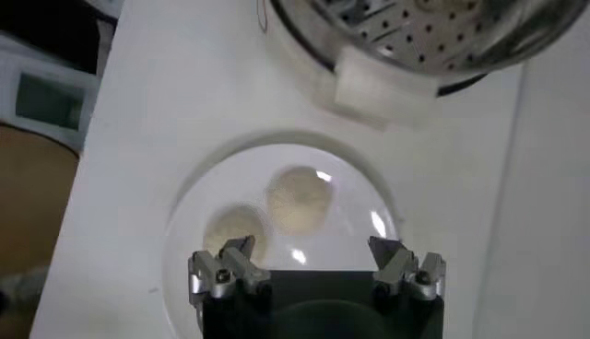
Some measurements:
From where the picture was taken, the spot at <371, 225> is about 41.5cm away.
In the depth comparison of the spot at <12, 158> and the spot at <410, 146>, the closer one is the spot at <410, 146>.
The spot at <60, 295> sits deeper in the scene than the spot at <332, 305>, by 23.8cm.
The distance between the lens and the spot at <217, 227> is 39.1cm.
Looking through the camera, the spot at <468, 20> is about 30.0cm away.
